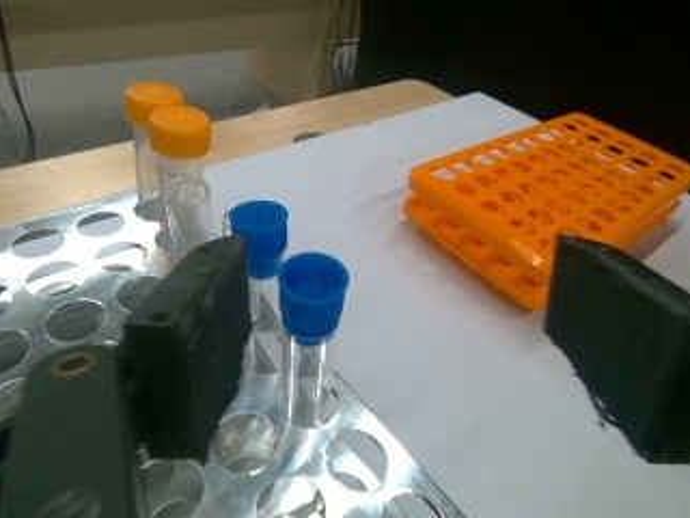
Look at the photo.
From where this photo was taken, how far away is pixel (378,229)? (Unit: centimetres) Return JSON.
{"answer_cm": 34.4}
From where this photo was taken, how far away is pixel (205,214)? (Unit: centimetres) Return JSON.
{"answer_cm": 17.5}
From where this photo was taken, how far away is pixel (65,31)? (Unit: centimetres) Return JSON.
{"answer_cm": 124.5}
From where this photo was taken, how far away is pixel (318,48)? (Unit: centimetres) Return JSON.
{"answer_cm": 176.2}
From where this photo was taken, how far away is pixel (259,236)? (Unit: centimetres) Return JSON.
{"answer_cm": 11.8}
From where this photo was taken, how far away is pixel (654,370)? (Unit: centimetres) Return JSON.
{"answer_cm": 6.9}
